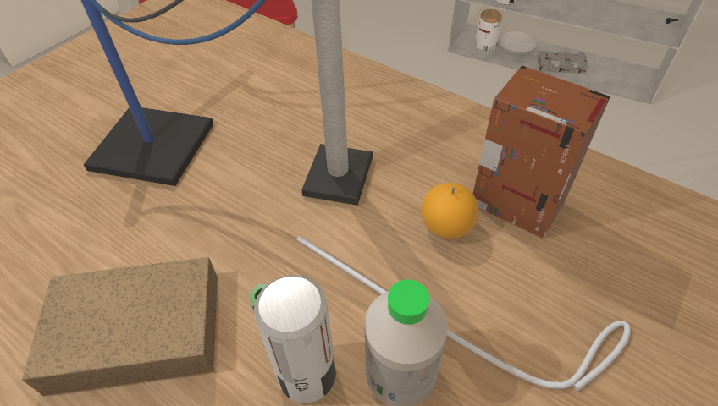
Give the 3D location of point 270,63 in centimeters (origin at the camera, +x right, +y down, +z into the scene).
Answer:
(-13.5, -21.2, 79.7)

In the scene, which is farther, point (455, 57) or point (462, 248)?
point (455, 57)

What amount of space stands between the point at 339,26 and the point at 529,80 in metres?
0.190

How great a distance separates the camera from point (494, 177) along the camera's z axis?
0.558m

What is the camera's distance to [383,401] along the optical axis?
462 millimetres

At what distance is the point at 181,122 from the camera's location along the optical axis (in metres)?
0.691

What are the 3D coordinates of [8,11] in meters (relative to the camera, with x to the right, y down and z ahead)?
(-1.367, -0.747, 2.036)

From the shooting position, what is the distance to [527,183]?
536mm

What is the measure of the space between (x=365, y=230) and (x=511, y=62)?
1727 millimetres

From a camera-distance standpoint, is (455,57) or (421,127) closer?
(421,127)

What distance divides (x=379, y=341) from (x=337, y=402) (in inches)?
4.27

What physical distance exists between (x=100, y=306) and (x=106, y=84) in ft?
1.364

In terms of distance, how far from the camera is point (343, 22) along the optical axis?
7.604 feet

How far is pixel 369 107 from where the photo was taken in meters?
0.725

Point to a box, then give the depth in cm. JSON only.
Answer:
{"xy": [535, 147], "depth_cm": 49.9}

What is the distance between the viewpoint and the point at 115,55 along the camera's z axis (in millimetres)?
571

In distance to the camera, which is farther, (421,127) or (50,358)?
(421,127)

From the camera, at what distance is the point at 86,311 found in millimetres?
484

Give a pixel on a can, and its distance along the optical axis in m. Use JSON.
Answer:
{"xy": [297, 337], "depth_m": 0.365}
